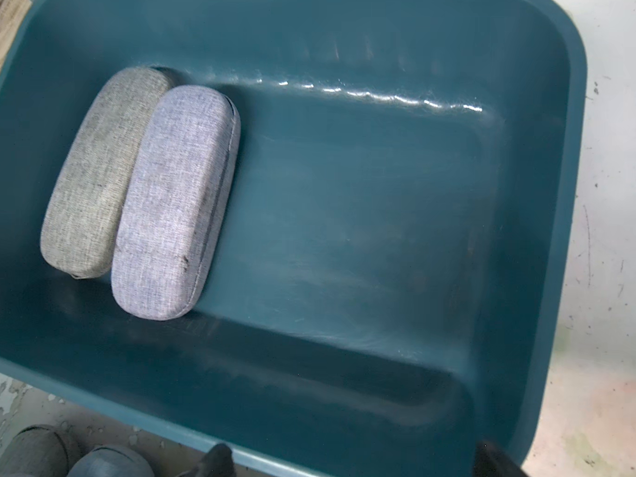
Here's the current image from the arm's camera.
Query: Please estimate how far the teal tub at x=358, y=350 lies from the grey case at x=179, y=189. Reply in plain English.
Result: Roughly 157mm in a straight line.
Query: What's the overall length of the grey case at x=179, y=189? Reply in plain English.
Result: It measures roughly 156mm.
Query: What is the depth value of the teal tub? Reply in plain English.
Result: 212mm, roughly.
Query: The grey case at x=179, y=189 is how far from the camera? Reply in plain English.
Result: 209mm.
